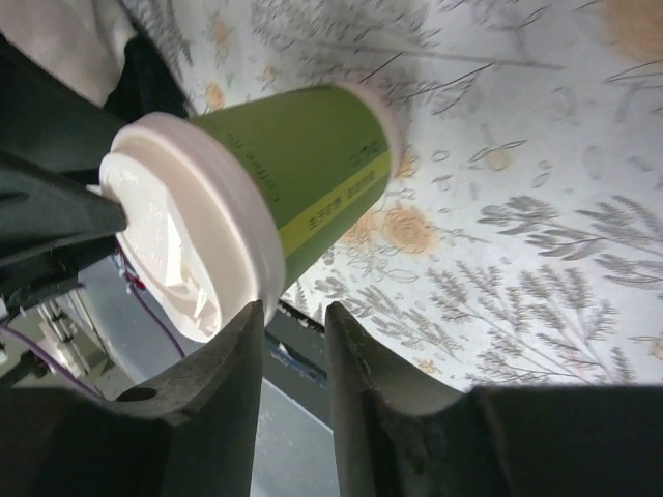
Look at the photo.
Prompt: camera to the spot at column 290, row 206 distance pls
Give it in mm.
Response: About 152 mm.

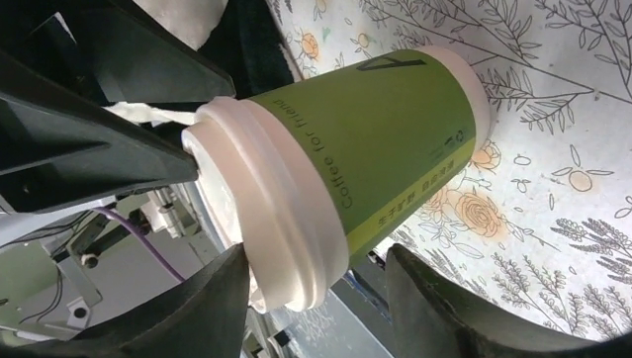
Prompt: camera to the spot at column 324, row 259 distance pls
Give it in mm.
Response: About 132 mm.

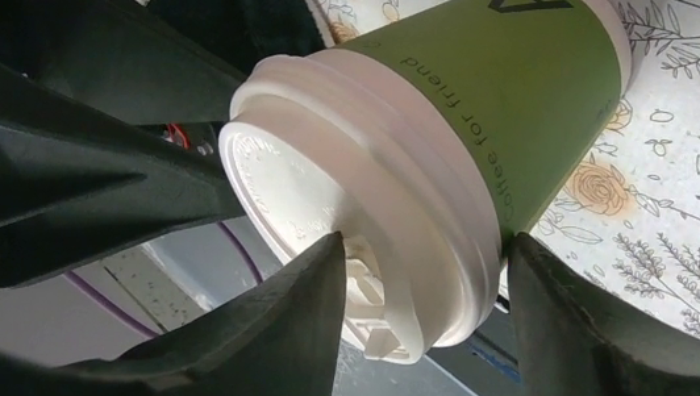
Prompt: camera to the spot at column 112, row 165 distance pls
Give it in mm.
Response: About 164 mm.

